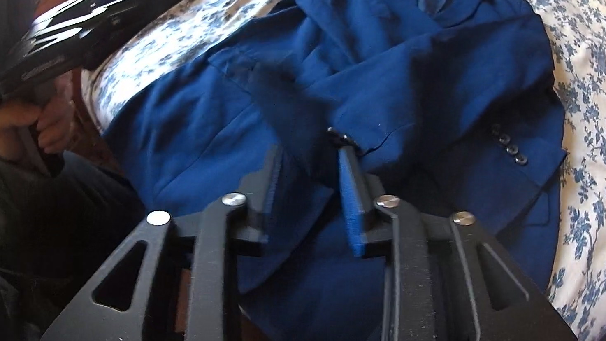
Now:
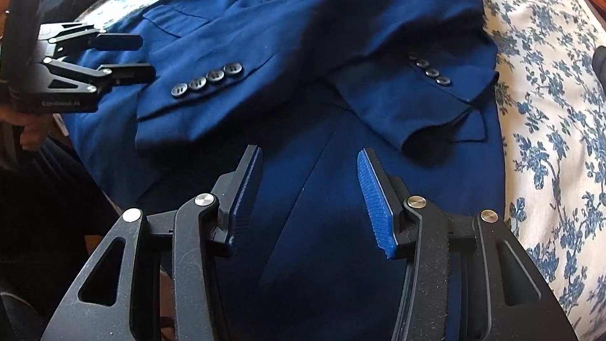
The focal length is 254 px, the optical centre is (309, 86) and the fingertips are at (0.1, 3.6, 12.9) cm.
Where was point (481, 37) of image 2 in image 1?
[551, 97]
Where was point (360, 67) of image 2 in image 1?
[455, 150]
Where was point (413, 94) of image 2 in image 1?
[498, 180]
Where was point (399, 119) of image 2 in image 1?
[488, 215]
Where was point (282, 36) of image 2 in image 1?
[393, 112]
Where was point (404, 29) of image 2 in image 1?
[494, 102]
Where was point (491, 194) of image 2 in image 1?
[543, 269]
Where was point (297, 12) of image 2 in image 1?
[399, 81]
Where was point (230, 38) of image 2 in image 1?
[337, 117]
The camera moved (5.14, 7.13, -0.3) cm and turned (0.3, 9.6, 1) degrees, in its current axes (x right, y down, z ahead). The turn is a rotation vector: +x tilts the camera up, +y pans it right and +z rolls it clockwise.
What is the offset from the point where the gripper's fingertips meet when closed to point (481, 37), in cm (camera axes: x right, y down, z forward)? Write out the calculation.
Match in image 1: (551, 97)
Lens distortion: too large to triangulate
Estimated depth ≈ 24.8 cm
Right of the camera ≈ 20.7 cm
Down from the camera ≈ -5.9 cm
Offset = (right, down, depth) − fingertips = (20.7, -5.9, 24.8) − (0.1, 3.6, 12.9) = (20.6, -9.5, 11.9) cm
Would the fingertips close on that exact spot? no
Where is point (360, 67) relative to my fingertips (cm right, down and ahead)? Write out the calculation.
Match in image 1: (455, 150)
Lens distortion: too large to triangulate
Estimated depth ≈ 21.1 cm
Right of the camera = (x − centre x) × depth / focal length = (360 − 309) × 21.1 / 254 = 4.2 cm
Down from the camera = (y − centre y) × depth / focal length = (67 − 86) × 21.1 / 254 = -1.6 cm
Offset = (right, down, depth) − fingertips = (4.2, -1.6, 21.1) − (0.1, 3.6, 12.9) = (4.1, -5.2, 8.2) cm
Would the fingertips close on that exact spot? no
